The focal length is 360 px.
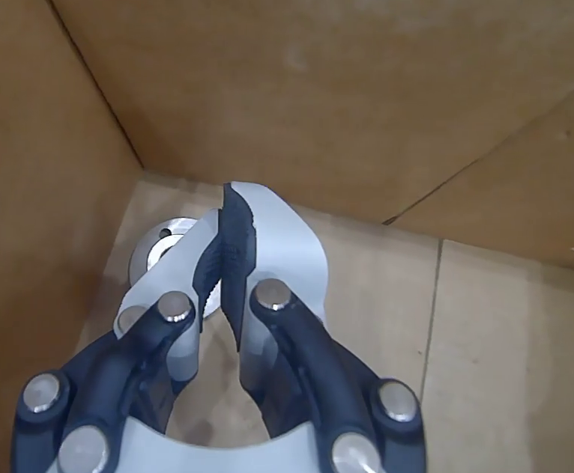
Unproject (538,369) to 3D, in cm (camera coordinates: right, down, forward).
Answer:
(13.1, 7.0, 20.7)

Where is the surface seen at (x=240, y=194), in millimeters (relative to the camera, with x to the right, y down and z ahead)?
(-16, -13, 114)

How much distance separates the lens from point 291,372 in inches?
3.14

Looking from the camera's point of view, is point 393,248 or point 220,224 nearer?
point 220,224

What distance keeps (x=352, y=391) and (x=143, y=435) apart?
1.55 inches

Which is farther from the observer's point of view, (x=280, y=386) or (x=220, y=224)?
(x=220, y=224)

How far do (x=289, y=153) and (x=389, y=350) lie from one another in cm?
11.5

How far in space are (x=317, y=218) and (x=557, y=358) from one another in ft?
0.484

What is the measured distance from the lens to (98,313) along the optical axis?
0.603 ft

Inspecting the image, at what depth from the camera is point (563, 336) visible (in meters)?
0.213

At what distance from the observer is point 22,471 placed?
2.20 inches

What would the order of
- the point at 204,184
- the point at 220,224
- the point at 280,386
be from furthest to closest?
the point at 204,184 → the point at 220,224 → the point at 280,386

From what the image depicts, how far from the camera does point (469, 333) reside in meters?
0.207

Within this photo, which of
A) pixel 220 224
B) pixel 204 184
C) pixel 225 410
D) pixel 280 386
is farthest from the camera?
pixel 204 184

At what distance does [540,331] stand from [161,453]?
0.219m

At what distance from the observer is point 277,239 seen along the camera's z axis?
102 millimetres

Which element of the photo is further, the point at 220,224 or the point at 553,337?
the point at 553,337

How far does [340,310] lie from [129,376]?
0.473ft

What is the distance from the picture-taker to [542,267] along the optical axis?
0.724ft

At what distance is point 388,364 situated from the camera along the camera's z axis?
19.8 centimetres

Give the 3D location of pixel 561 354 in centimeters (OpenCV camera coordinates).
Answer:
(14.5, 6.3, 21.0)

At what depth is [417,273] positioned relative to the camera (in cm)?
21.1

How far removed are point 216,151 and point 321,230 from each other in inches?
2.98
